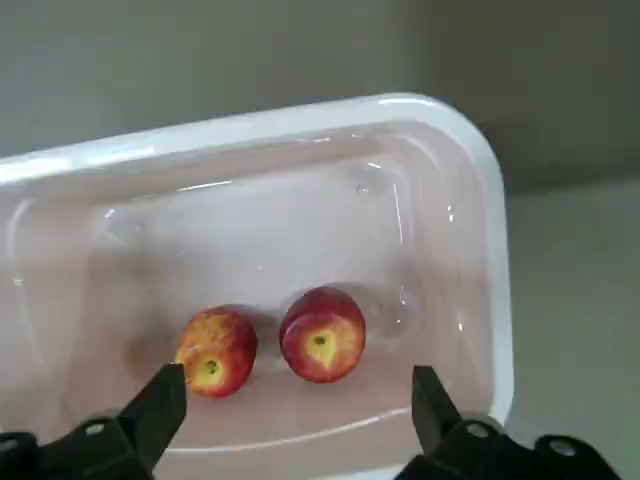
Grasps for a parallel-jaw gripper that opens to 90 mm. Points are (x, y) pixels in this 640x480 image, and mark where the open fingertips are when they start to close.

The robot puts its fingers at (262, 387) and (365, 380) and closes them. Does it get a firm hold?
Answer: No

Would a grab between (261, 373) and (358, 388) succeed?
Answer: No

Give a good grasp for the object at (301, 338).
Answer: [[269, 337], [374, 332]]

